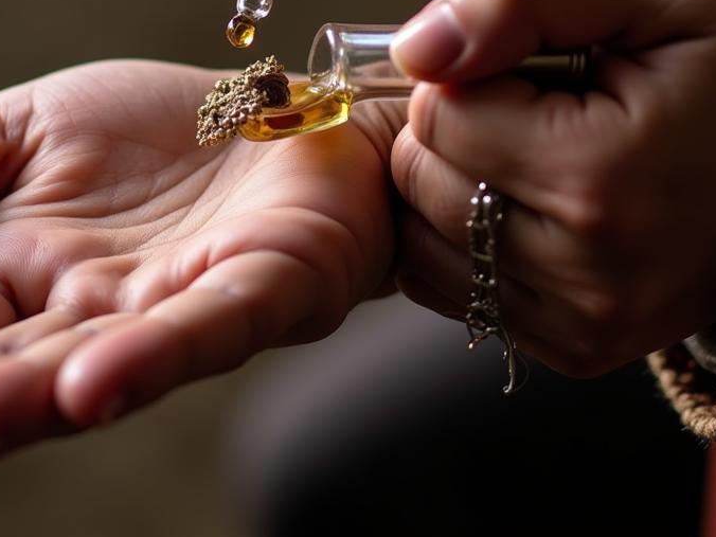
How far do you reckon point <511, 266> is from the clear glass bottle near <371, 77> (centimetres)? Round it. Write numbers in words.
Answer: five centimetres
Estimate the camera's range to the clear glass bottle near <371, 77>. Give it in centimetres. Round it. Write numbers in words.
Answer: thirty-eight centimetres
What's the depth of point <415, 392> in this frame (centimetres)? Round it. Write numbers in words.
Answer: forty-four centimetres
Range to point <511, 266> (centimetres)? Round it. Write numbers in words.
Answer: thirty-five centimetres
I need to know: is point <650, 181> over 60 centimetres from the camera? Return a boolean.
Answer: false
What's the camera depth reading for point <425, 260> (centimetres)? Round it. Write numbers in words.
Answer: thirty-seven centimetres
Say how far point <650, 181> is from point <425, 260>. Give it in centimetres. Round it. Write numbers in words.
Answer: six centimetres
